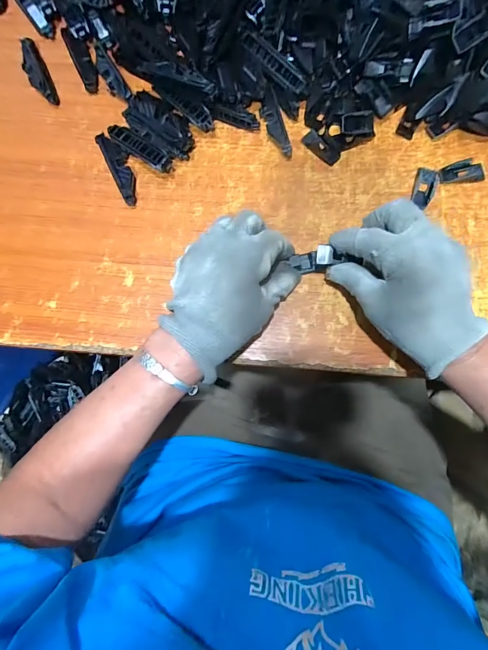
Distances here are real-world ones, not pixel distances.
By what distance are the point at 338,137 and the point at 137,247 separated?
229 millimetres

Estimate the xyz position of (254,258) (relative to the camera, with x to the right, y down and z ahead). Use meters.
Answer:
(0.008, -0.051, 0.270)

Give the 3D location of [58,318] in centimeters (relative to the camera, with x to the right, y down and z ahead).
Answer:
(-18.1, -0.6, 34.2)

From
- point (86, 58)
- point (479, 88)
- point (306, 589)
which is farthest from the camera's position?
point (86, 58)

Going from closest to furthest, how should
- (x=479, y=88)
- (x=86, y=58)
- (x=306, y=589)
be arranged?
(x=306, y=589), (x=479, y=88), (x=86, y=58)

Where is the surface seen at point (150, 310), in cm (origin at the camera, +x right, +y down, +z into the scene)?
(-9.1, -1.4, 33.9)

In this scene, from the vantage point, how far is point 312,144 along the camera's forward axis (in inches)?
14.00

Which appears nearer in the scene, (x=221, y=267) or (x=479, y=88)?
(x=221, y=267)

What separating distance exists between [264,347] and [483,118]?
29.4cm

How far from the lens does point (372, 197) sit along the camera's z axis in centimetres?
34.7

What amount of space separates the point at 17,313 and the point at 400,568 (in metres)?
0.397

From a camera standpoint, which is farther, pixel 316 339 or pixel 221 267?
pixel 316 339

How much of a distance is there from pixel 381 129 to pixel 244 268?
0.230 metres

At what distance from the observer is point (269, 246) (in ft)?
0.922

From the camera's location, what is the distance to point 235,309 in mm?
270

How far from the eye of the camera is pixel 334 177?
0.353m

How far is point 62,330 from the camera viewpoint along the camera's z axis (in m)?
0.338

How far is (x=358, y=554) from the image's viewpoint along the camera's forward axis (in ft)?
0.860

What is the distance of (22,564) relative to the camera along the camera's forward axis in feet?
0.730

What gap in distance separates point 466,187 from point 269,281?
0.223 metres

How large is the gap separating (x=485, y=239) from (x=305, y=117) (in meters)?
0.214

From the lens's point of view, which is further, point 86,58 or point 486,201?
point 86,58

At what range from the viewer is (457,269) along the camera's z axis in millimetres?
248
